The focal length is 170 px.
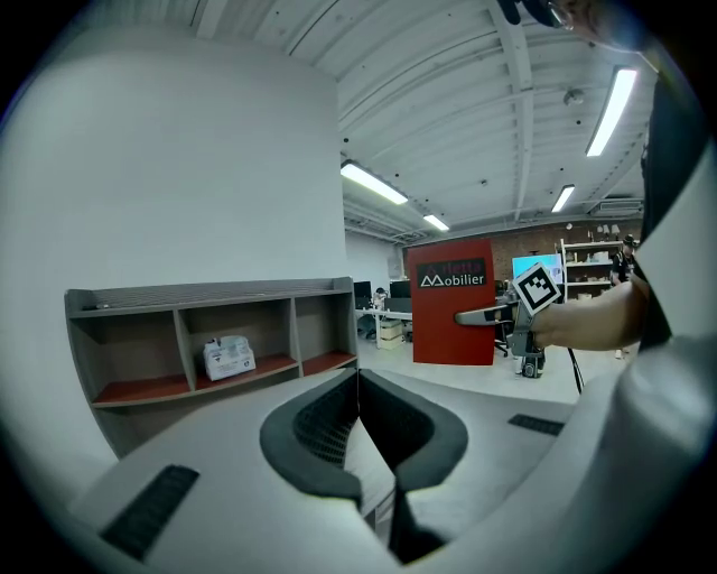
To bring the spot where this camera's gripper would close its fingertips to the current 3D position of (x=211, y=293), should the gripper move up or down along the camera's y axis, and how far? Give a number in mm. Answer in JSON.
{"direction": "up", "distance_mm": 36}

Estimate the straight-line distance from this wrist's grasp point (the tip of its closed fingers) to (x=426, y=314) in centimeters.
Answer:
26.8

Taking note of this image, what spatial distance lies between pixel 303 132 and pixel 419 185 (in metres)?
2.605

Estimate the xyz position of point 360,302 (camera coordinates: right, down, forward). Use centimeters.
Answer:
(3.6, 31.0, 354.2)

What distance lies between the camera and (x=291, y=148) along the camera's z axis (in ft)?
2.022

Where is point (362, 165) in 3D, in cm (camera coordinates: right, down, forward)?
(5.5, -169.5, 205.2)

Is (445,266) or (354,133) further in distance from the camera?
(354,133)

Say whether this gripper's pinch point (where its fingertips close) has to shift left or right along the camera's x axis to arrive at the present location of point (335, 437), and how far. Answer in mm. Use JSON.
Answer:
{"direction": "left", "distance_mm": 21}

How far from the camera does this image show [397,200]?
2.273m

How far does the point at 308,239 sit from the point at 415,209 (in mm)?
3394

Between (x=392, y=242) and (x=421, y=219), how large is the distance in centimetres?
121.2

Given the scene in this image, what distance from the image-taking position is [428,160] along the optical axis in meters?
1.954

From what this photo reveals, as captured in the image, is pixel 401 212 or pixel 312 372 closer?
pixel 312 372

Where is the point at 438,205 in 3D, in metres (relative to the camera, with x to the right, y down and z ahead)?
(1.821, -1.862, 3.428)

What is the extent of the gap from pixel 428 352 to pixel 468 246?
0.778 feet

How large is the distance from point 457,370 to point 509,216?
4275 mm

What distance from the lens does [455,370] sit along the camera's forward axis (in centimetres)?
212.5

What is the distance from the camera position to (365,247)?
4.751 meters

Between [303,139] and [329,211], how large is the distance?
402mm

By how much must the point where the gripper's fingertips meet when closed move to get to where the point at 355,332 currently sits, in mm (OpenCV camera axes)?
(-19, 131, 570)

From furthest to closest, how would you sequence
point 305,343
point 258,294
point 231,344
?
point 305,343, point 258,294, point 231,344

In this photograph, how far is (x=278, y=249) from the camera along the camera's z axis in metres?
0.592

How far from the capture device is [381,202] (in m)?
3.219

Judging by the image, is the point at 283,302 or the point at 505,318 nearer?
the point at 505,318

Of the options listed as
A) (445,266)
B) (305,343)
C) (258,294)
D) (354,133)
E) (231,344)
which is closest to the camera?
(445,266)

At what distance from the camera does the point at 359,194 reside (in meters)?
2.844

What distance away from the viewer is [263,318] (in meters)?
0.543
